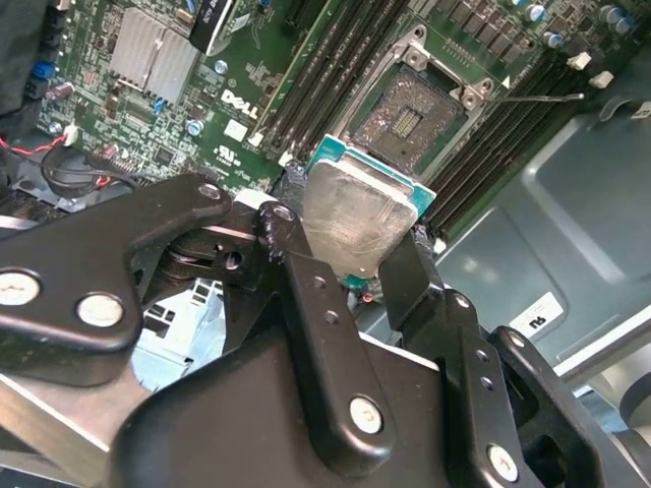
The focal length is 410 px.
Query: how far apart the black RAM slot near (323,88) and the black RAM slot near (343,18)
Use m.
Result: The 3D distance between the black RAM slot near (323,88) and the black RAM slot near (343,18) comes to 0.042 m.
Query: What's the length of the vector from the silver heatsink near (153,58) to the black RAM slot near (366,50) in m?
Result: A string stretched from the silver heatsink near (153,58) to the black RAM slot near (366,50) would measure 0.131 m.
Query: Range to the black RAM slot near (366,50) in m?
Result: The black RAM slot near (366,50) lies at roughly 0.246 m from the camera.
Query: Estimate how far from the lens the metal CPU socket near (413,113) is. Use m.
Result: The distance from the camera to the metal CPU socket near (413,113) is 0.266 m.
